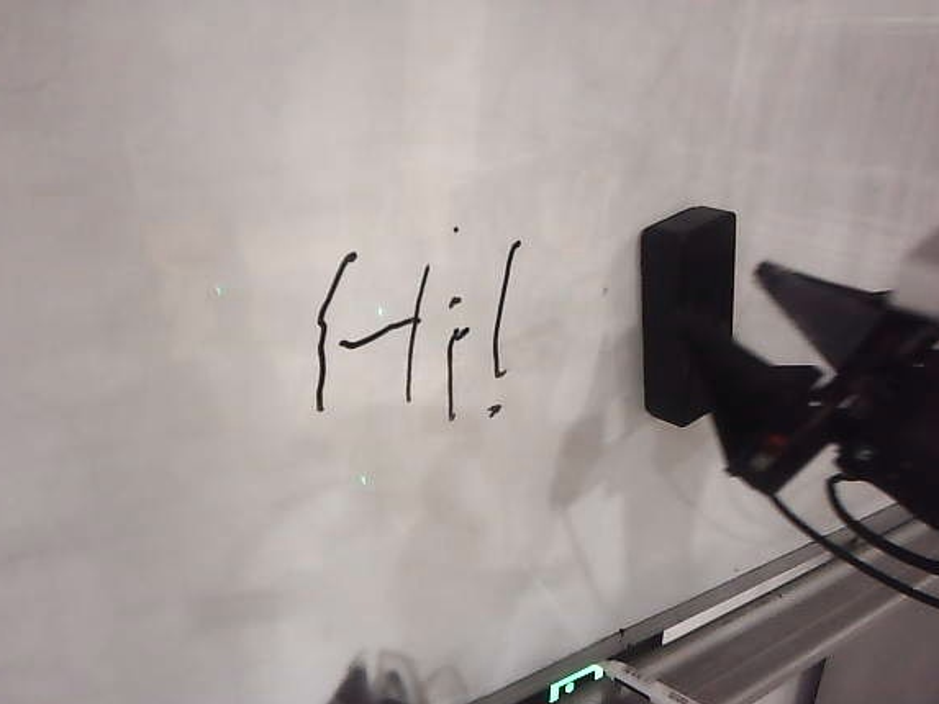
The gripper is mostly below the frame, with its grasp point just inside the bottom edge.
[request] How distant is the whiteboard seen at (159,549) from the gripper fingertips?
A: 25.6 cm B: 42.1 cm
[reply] A
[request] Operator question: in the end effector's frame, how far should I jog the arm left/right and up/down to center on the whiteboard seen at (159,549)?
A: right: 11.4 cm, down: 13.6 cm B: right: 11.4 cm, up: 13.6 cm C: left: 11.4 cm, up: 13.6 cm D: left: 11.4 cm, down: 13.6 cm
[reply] D
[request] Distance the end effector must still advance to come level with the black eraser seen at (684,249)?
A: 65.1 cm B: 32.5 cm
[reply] B
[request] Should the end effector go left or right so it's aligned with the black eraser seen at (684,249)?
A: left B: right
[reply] B
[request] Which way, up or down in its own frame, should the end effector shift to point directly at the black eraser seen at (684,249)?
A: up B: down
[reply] B
